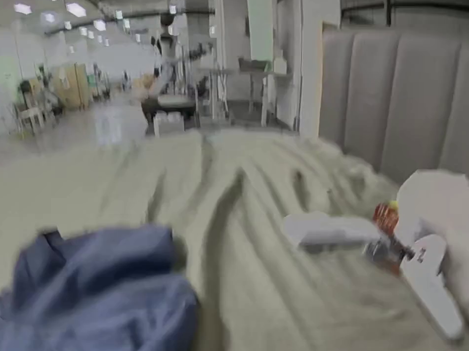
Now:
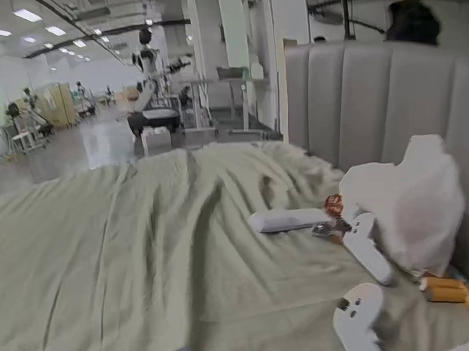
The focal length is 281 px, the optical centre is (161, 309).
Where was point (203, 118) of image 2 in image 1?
[219, 110]
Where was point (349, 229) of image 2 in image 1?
[408, 254]
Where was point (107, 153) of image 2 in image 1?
[117, 137]
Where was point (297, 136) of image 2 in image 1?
[330, 131]
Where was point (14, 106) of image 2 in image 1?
[26, 83]
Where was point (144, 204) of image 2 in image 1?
[142, 191]
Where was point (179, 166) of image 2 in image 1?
[191, 148]
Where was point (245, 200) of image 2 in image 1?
[274, 198]
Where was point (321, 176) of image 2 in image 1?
[364, 180]
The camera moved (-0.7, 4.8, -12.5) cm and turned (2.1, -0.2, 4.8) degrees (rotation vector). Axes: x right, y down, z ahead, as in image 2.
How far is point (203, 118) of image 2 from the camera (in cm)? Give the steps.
In image 1: (219, 110)
Lens distortion: too large to triangulate
Depth by eye ≈ 346.5 cm
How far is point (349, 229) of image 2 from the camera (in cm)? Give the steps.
In image 1: (408, 254)
Lens distortion: too large to triangulate
Depth by eye ≈ 37.9 cm
